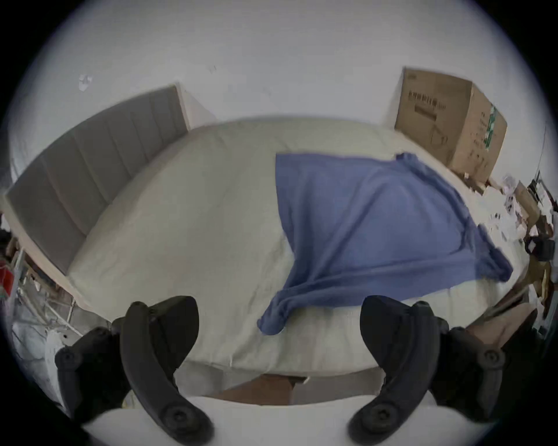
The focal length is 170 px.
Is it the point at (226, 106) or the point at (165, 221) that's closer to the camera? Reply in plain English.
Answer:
The point at (226, 106) and the point at (165, 221) differ in depth, and the closer of them is the point at (165, 221).
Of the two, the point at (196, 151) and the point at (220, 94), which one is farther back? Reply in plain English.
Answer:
In this photo, of the point at (196, 151) and the point at (220, 94), the more distant one is the point at (220, 94).
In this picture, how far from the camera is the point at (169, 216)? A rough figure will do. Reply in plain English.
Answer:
Relative to the camera, the point at (169, 216) sits at a depth of 13 inches.
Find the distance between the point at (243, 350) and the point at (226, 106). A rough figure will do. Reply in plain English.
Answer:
The Euclidean distance from the point at (243, 350) to the point at (226, 106) measures 48 inches.
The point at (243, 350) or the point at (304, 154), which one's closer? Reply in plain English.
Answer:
Of the point at (304, 154) and the point at (243, 350), the camera is closer to the point at (243, 350).
